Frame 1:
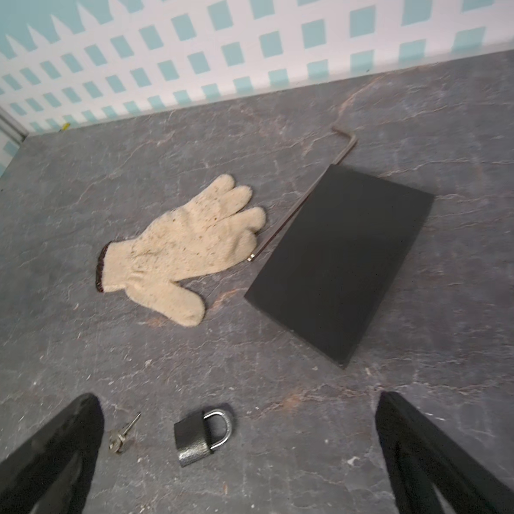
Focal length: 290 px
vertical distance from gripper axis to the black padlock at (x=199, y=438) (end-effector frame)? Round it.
I'd say 15 cm down.
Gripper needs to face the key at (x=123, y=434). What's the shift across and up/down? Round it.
Shift it 11 cm left and 19 cm down.
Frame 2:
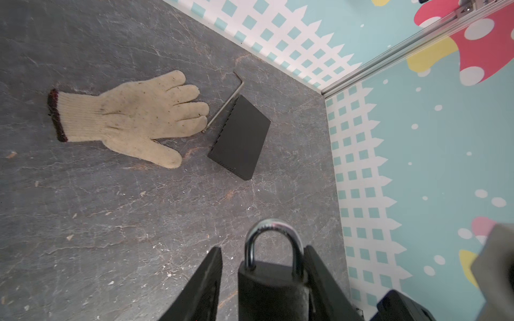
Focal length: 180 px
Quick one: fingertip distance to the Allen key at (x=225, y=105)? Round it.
The Allen key at (x=225, y=105) is 36 cm away.
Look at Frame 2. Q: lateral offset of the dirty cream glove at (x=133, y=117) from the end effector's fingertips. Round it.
It's 20 cm left.
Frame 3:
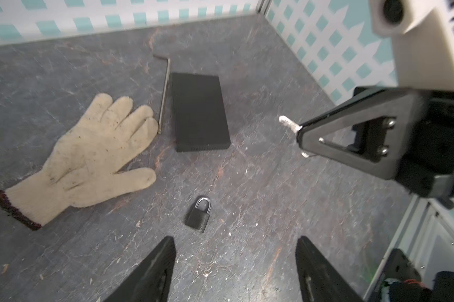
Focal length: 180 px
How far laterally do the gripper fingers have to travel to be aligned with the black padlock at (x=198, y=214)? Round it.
It's 6 cm left.
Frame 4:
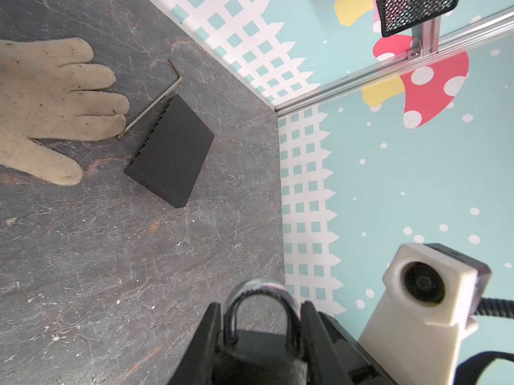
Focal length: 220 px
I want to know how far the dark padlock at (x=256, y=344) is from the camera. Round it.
The dark padlock at (x=256, y=344) sits about 8 cm away.
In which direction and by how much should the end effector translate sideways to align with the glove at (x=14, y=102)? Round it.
Estimate: 25 cm left.
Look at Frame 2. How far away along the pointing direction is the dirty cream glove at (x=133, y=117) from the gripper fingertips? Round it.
Roughly 23 cm.
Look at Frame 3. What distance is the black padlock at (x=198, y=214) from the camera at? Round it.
It's 29 cm away.
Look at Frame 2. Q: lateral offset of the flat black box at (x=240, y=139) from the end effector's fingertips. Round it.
That's 4 cm left.
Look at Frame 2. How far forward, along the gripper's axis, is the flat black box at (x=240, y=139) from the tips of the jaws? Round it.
Around 30 cm forward.
